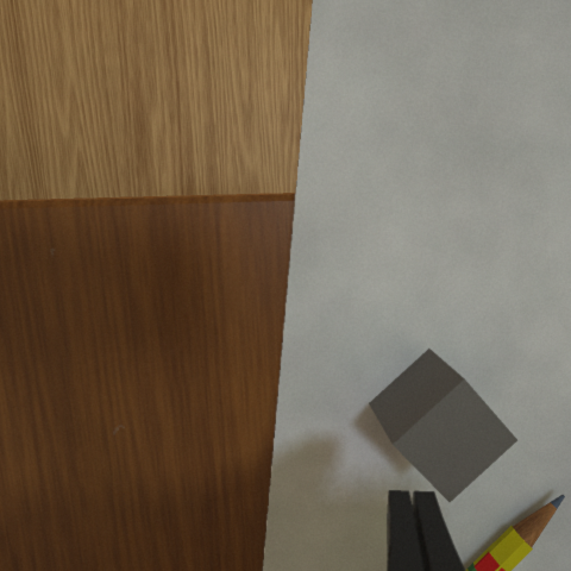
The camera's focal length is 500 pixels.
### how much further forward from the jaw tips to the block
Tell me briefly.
29 millimetres from the fingertips.

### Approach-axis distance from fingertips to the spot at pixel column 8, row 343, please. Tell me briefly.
Approximately 35 millimetres.

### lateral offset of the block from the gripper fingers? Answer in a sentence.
I'd say 12 millimetres to the right.

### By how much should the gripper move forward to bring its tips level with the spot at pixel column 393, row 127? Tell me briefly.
69 millimetres along the approach axis.

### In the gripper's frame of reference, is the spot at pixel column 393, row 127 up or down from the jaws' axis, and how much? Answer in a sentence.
Go 82 millimetres up.

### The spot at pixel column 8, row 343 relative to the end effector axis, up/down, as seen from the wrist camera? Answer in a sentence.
Offset is 23 millimetres up.

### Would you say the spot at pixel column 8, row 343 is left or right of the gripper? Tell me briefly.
Easy: left.

